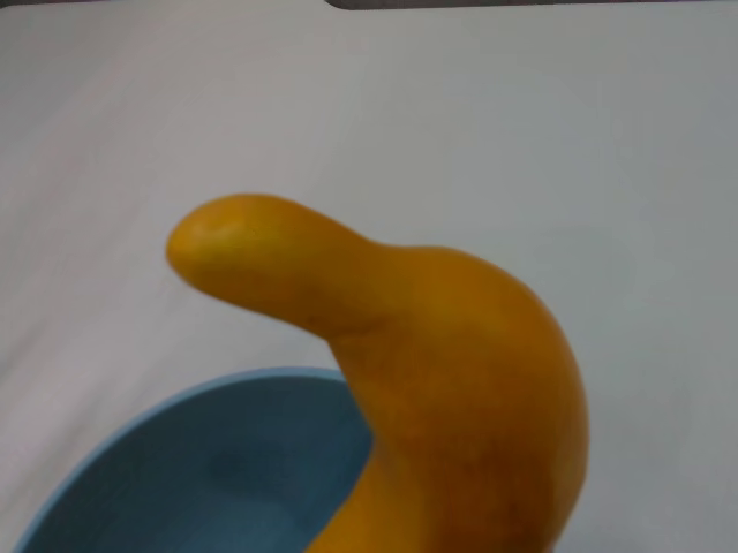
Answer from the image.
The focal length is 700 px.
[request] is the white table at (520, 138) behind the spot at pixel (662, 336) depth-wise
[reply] yep
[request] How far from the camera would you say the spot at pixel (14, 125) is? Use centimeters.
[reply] about 54.4 cm
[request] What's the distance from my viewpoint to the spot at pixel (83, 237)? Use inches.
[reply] about 16.4 in
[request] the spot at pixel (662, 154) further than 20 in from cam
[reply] nope
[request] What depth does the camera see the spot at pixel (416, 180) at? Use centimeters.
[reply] about 36.1 cm
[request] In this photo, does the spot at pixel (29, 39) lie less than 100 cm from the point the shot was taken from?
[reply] yep
